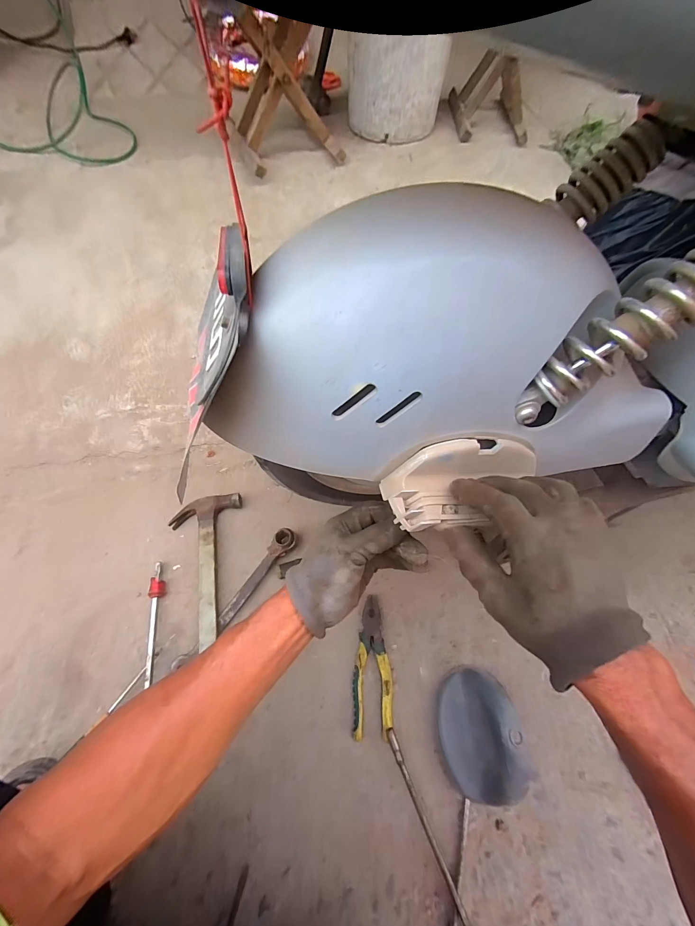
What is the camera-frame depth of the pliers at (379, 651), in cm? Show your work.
Edge pixels: (362, 609), (362, 738)
True size across the view ≈ 19.9 cm
Size in the image = 738 - 609 = 129 px
Focal length ≈ 350 px
Distance = focal length * true size / size in the image = 350 * 19.9 / 129 = 54.0 cm
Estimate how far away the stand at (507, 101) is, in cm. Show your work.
Edge pixels: (517, 57), (517, 144)
True size across the view ≈ 26.5 cm
Size in the image = 144 - 57 = 87 px
Distance = focal length * true size / size in the image = 350 * 26.5 / 87 = 106.6 cm
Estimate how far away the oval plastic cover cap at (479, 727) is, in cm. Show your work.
Edge pixels: (461, 665), (504, 807)
True size across the view ≈ 20.1 cm
Size in the image = sqrt((504 - 461)^2 + (807 - 665)^2) = 148 px
Distance = focal length * true size / size in the image = 350 * 20.1 / 148 = 47.5 cm
